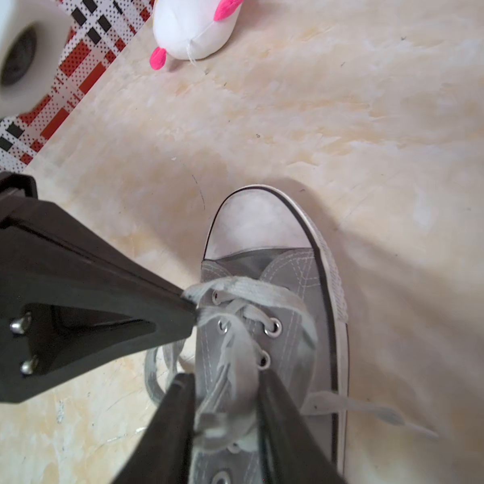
Along the gripper's pointing direction, how far is the fingertip plane from the pink-and-white plush toy? No need to be exact. Say it as you would aloud.
Answer: Three hundred ten millimetres.
From the wrist camera view, is the pink-and-white plush toy on the gripper's left side?
Answer: Yes.
